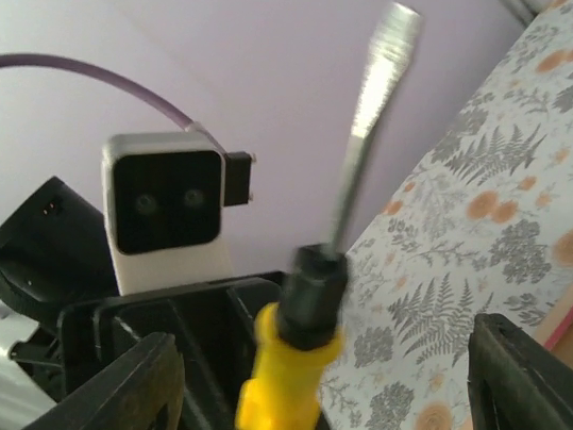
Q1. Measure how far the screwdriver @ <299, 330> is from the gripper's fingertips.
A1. 0.8 centimeters

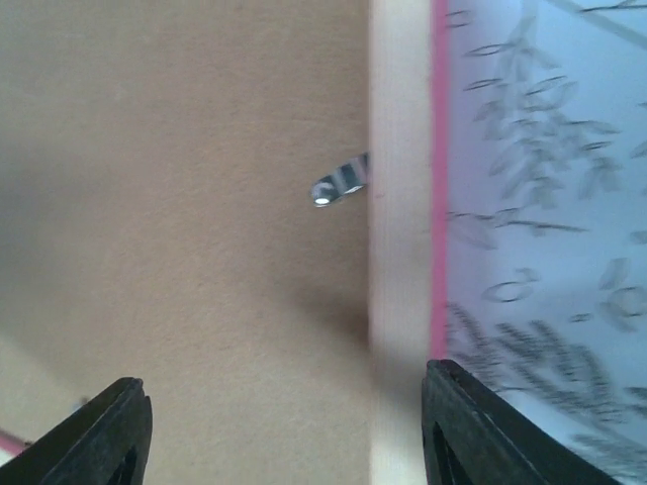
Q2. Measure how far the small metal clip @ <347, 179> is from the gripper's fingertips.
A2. 6.5 centimeters

